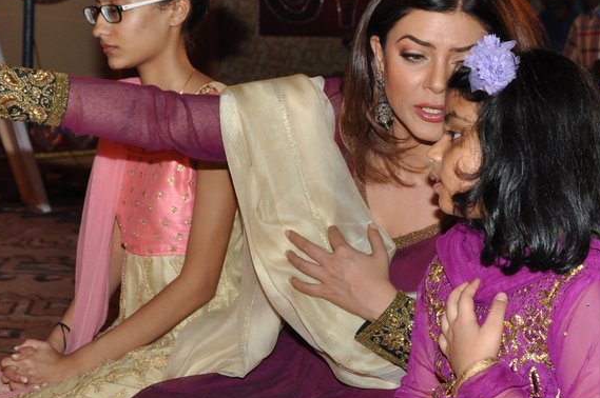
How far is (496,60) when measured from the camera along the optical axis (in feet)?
5.15

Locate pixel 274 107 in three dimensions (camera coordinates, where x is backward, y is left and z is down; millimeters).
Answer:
(-2296, 51, -184)

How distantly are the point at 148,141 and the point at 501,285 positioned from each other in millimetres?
738

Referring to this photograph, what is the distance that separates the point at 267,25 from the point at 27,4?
2564 mm

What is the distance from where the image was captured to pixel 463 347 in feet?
5.16

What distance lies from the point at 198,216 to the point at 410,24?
624mm

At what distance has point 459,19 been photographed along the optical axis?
7.22 ft

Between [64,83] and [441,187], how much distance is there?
0.72 metres

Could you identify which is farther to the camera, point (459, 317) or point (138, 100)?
point (138, 100)

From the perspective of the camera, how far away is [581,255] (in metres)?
1.56

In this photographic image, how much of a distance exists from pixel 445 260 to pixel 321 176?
56 cm

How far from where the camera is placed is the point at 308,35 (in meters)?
9.54

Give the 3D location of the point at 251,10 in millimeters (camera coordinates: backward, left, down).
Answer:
(-9171, 391, -1530)

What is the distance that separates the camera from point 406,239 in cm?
240

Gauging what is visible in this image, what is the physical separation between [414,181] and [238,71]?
6.92 metres

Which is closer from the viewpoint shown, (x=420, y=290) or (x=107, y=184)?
(x=420, y=290)

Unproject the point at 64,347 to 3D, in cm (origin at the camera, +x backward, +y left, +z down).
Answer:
(-281, 57, 36)

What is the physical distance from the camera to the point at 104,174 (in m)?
2.75

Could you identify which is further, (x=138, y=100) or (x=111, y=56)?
(x=111, y=56)

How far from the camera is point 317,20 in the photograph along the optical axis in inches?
378

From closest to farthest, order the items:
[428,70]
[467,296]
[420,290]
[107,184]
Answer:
[467,296]
[420,290]
[428,70]
[107,184]

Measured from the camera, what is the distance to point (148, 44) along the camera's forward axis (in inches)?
102

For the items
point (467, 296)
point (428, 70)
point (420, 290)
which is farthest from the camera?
point (428, 70)
